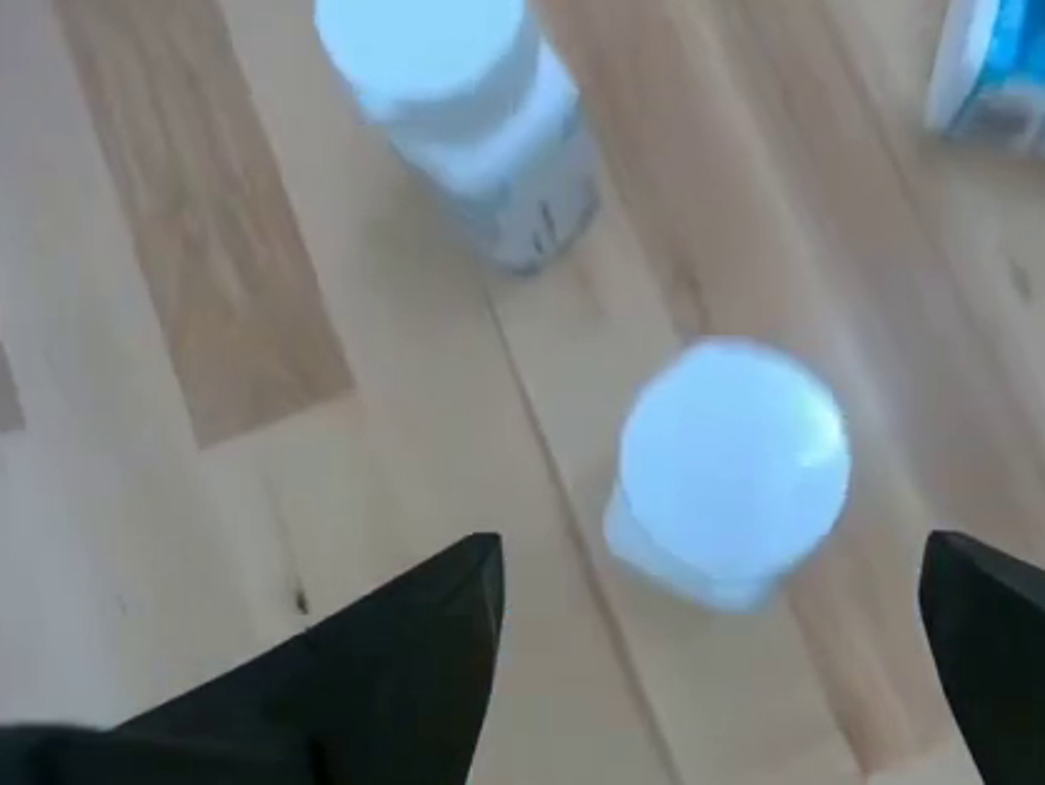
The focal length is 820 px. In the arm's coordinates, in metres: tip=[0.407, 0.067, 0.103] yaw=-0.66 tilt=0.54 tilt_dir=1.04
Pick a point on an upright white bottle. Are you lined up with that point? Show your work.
Upright white bottle: at (726, 483)
Spot straight below the gripper: (722, 573)
Error right in the picture: about 0.001 m
Error up in the picture: about 0.015 m
Picture right, in the arm's axes = (cos(yaw), sin(yaw)) = (cos(-0.66), sin(-0.66)) = (0.790, -0.613)
Picture up, in the arm's axes = (-sin(yaw), cos(yaw)) = (0.613, 0.790)
Move = error right * picture right + error up * picture up = 0.001 * (0.790, -0.613) + 0.015 * (0.613, 0.790) = (0.010, 0.011) m
New position = tip + move = (0.407, 0.067) + (0.010, 0.011) = (0.417, 0.078) m
Distance to move = sqrt(0.010^2 + 0.011^2) = 0.015 m
Lined up (within 0.02 m)? 0.015 < 0.02, so yes
